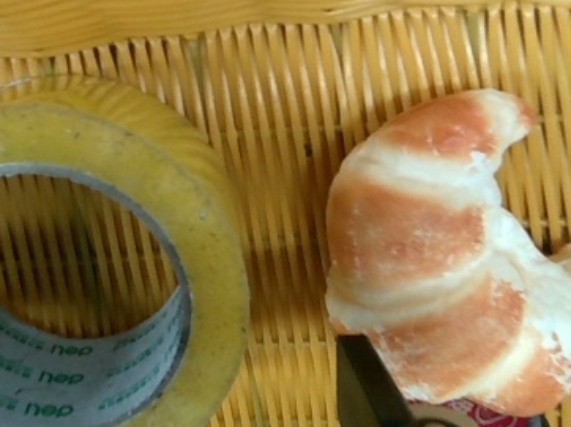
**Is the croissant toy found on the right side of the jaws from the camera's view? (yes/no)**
yes

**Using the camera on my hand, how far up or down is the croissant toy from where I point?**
up: 1.1 inches

